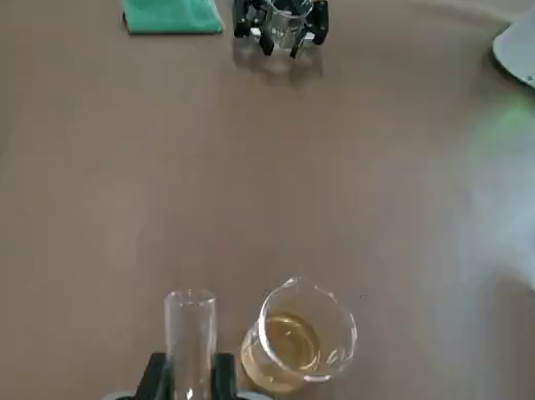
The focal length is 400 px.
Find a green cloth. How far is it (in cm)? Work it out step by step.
Location: (150, 13)
Edge pixels: (124, 13), (218, 13)
Apparent span = 218 - 124 = 94 px
Actual span ≈ 14.2 cm
Depth = focal length * actual span / apparent span = 400 * 14.2 / 94 = 60.4 cm
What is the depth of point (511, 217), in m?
0.518
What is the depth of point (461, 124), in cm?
58.8
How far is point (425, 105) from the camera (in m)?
0.597
